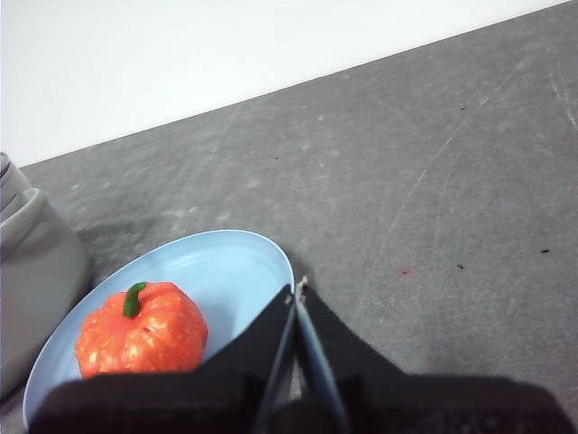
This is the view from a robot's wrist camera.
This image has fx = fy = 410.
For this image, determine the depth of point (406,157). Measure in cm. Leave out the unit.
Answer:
41.7
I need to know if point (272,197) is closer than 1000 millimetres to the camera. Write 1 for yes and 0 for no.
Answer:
1
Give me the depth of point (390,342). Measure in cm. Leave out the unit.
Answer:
24.9
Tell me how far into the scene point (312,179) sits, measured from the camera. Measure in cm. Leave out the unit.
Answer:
44.4
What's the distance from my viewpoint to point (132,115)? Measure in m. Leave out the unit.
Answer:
0.827
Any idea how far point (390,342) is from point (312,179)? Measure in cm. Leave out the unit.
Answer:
23.1
